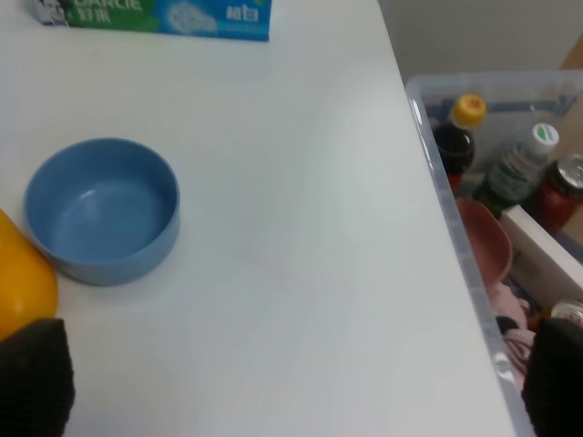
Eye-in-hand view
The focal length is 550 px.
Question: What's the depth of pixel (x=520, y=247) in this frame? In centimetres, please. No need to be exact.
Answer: approximately 67 centimetres

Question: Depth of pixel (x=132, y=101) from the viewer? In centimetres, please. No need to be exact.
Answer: approximately 54 centimetres

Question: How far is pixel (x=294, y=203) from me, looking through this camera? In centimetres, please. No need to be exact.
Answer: approximately 51 centimetres

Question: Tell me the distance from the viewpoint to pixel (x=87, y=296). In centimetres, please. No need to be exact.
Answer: approximately 44 centimetres

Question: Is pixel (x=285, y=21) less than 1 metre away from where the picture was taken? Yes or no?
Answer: yes

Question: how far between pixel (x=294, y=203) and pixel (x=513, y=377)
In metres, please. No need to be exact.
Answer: approximately 0.23 metres

